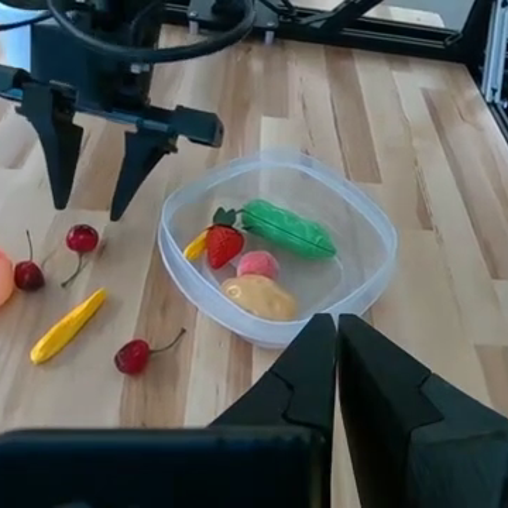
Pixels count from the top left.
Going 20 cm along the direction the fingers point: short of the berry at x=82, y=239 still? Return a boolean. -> True
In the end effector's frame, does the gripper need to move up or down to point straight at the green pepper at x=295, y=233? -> In the gripper's own frame, the vertical direction toward the green pepper at x=295, y=233 is down.
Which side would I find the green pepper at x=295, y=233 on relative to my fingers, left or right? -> Hmm, left.
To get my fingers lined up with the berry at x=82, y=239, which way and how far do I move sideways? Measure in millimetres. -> 188 mm left, roughly.
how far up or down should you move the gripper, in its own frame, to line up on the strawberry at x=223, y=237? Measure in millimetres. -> In the gripper's frame, the vertical correction needed to align with the strawberry at x=223, y=237 is 58 mm down.
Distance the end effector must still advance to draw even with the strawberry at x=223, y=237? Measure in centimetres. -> Still 26.8 cm.
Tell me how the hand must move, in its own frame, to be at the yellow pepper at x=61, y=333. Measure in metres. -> Go 0.181 m left, 0.104 m down and 0.188 m forward.
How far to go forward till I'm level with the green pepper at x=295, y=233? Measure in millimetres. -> 281 mm forward.
